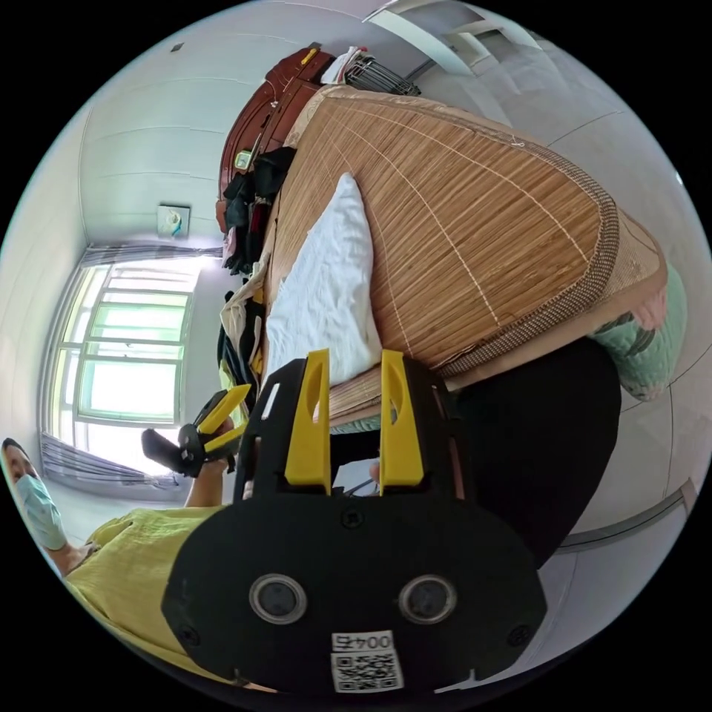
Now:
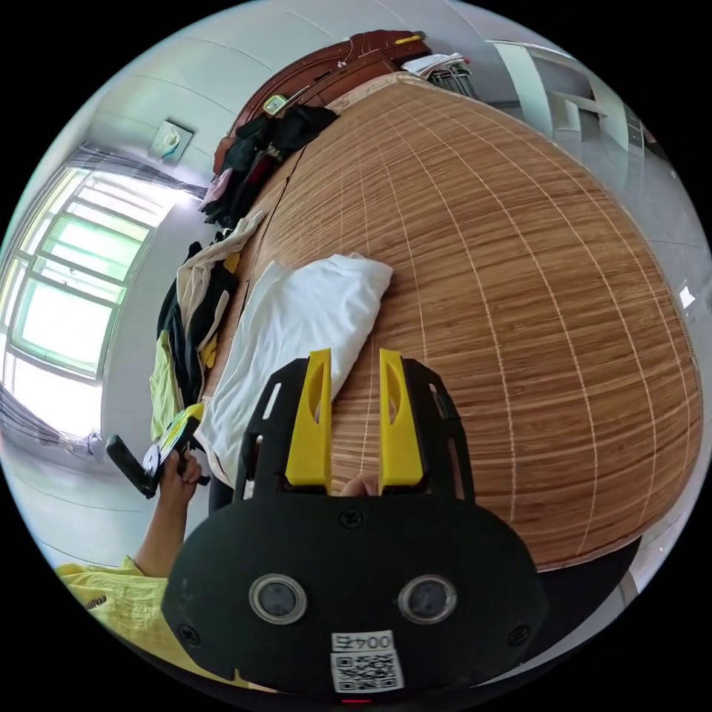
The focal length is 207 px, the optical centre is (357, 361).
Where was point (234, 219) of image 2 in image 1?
[251, 265]
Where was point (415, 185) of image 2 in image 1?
[328, 198]
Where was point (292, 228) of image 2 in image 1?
[283, 257]
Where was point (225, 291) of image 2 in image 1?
[257, 316]
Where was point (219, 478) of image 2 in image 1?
hidden
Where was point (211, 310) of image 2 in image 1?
[251, 333]
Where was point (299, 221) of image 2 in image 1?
[286, 251]
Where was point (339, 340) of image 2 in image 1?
[302, 308]
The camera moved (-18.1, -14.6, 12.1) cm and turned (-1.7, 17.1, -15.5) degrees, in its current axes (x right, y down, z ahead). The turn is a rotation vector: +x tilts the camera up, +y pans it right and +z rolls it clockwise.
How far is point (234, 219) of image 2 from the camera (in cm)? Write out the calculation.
Match in image 1: (251, 265)
Lens distortion: too large to triangulate
Depth ≈ 96.9 cm
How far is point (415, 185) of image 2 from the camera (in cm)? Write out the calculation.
Match in image 1: (328, 198)
Lens distortion: too large to triangulate
Depth ≈ 27.2 cm
